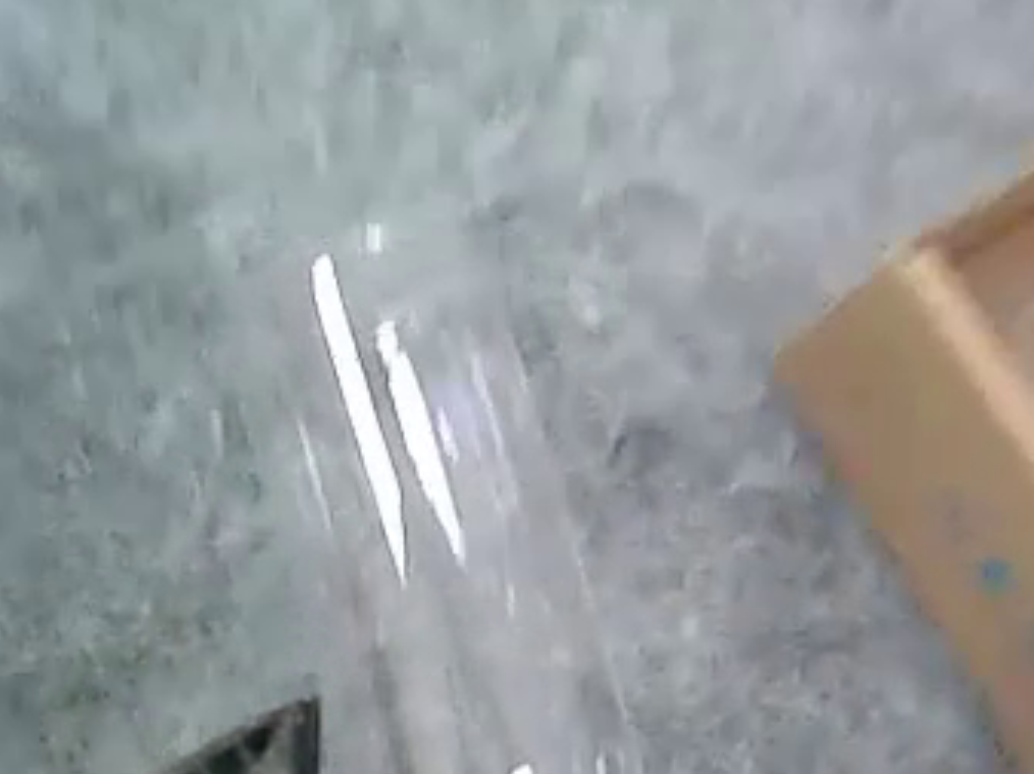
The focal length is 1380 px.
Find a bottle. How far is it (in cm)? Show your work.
Pixel: (481, 741)
Edge pixels: (338, 647), (589, 595)
Size in pixels = √((589 - 338)² + (647 - 595)²) = 256 px
Physical size ≈ 4.4 cm
Distance = focal length × physical size / size in pixels = 1380 × 4.4 / 256 = 23.7 cm
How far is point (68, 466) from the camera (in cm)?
23.0
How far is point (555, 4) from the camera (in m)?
0.267
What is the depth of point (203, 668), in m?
0.224
